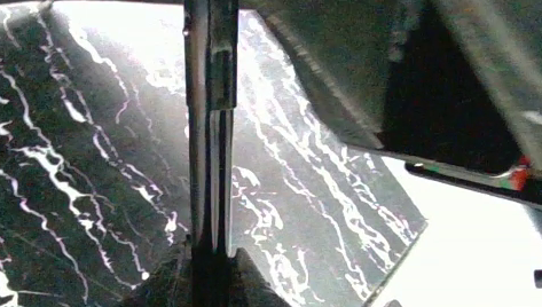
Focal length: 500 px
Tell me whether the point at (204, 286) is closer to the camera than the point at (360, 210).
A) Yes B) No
A
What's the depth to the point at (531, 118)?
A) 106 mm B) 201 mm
A
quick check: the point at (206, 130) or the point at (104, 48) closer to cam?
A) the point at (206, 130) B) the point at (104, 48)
A
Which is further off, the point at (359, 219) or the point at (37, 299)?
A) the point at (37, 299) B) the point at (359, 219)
B
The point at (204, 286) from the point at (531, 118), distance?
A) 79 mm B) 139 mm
A
